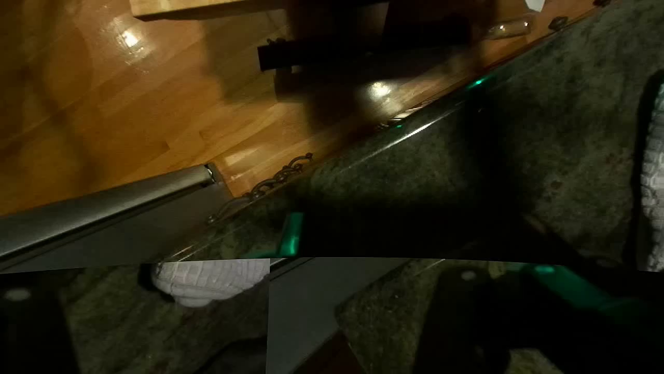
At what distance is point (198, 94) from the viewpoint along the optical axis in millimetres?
1343

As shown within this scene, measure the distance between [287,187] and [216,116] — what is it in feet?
3.42

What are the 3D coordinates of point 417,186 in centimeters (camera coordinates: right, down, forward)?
(8.4, -0.2, 38.9)

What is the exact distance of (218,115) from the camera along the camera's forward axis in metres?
1.35

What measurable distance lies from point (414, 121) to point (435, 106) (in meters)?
0.03

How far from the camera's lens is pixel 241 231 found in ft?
1.35

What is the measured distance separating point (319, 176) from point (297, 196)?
0.103ft

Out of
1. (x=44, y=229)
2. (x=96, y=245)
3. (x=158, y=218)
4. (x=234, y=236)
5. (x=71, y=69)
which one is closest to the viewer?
(x=234, y=236)

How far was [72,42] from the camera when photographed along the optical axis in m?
1.34

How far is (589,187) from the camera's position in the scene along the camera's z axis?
0.38m

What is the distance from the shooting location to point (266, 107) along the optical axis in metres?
1.33

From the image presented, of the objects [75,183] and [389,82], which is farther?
[75,183]

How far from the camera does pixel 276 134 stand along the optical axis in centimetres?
134.1

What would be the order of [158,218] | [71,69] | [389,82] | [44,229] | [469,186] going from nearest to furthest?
[469,186] < [44,229] < [158,218] < [389,82] < [71,69]

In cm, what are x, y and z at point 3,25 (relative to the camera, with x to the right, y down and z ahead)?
(-117.3, -57.8, 135.2)

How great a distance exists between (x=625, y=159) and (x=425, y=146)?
0.627 feet

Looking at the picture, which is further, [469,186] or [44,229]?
[44,229]

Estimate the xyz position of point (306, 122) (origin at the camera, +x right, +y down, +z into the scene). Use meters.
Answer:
(-0.099, -0.228, 1.324)

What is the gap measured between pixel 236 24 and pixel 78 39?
1.884 feet

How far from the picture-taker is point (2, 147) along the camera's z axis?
1458mm

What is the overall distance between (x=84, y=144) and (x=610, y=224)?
1604 mm

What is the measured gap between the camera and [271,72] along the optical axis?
1.31m
